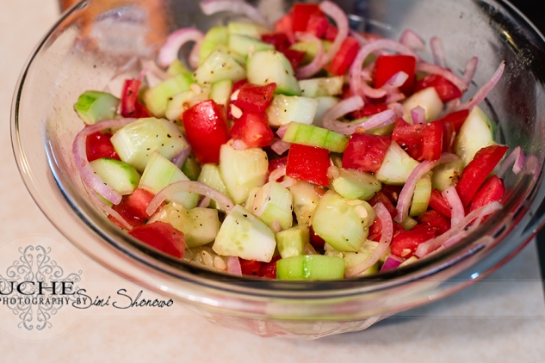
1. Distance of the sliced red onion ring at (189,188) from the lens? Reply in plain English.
The camera is 0.386 m from the sliced red onion ring at (189,188).
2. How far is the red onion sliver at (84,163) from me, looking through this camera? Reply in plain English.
The red onion sliver at (84,163) sits about 0.390 m away.
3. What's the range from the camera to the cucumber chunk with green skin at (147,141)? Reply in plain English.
The cucumber chunk with green skin at (147,141) sits about 0.396 m away.
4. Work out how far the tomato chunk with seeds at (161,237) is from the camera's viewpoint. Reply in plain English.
Estimated at 0.359 m.
